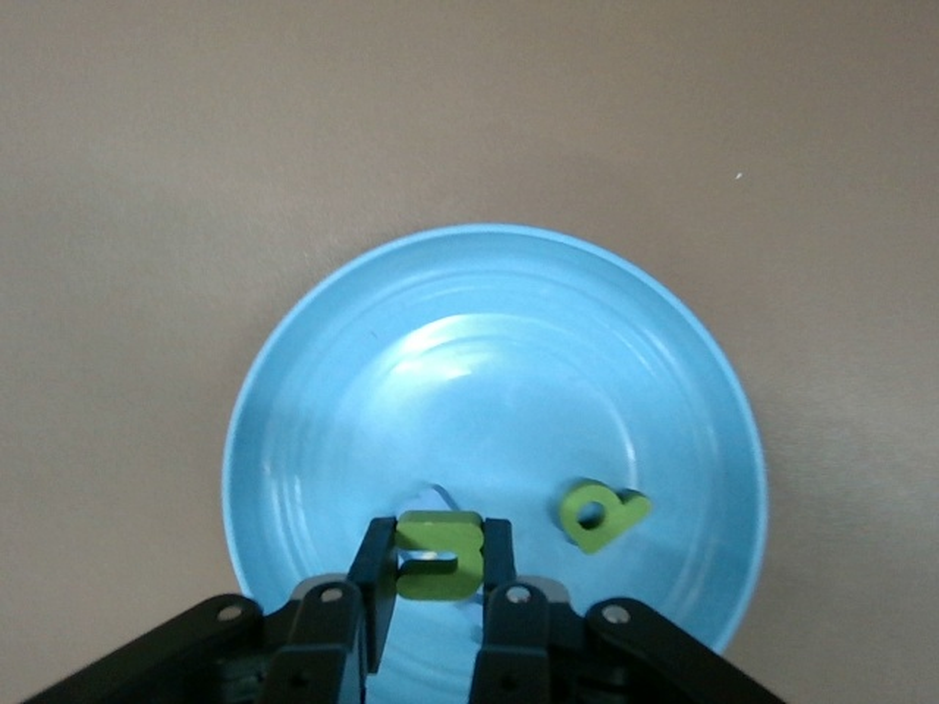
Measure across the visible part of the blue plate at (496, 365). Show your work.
True size ≈ 19.1 cm
Opposite edges: (236, 404), (758, 450)
Size in the image = √((758 - 236)² + (450 - 404)²) = 524 px
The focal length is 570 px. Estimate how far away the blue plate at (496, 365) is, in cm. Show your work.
Distance from the camera = focal length · true size / size in the image = 570 · 19.1 / 524 = 20.8 cm
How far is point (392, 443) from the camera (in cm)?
23.1
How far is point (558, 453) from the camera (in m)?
0.226
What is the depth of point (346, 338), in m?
0.224
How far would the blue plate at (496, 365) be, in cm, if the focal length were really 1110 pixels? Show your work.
Distance from the camera = focal length · true size / size in the image = 1110 · 19.1 / 524 = 40.5 cm
